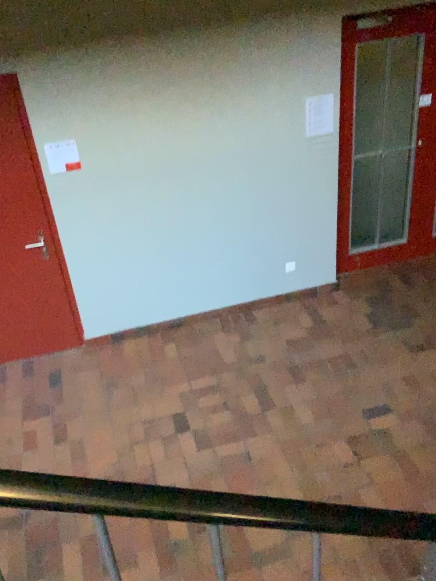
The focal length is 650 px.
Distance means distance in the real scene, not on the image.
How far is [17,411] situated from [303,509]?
4.16 meters

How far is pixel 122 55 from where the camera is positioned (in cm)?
423

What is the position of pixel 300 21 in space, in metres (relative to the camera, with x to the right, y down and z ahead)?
(0.56, -1.82, 4.47)

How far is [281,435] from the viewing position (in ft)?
14.0

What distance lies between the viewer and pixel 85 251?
192 inches

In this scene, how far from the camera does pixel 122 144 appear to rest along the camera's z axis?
14.9 ft

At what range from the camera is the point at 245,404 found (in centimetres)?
455

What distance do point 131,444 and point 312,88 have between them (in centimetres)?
278

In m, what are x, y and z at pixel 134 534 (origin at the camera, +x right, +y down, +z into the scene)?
(-0.48, 1.39, 3.71)

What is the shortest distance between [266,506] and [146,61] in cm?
389

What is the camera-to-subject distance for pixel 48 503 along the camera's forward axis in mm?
719

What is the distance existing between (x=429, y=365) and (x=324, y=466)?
1.27 meters

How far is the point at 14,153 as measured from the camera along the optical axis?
14.4 ft

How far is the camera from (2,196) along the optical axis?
14.8 feet

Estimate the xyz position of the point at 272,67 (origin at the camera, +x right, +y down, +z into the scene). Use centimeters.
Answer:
(38, -154, 455)

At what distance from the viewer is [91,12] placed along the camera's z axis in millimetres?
4044

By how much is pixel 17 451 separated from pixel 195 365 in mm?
1423

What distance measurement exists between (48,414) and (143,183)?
5.86 feet
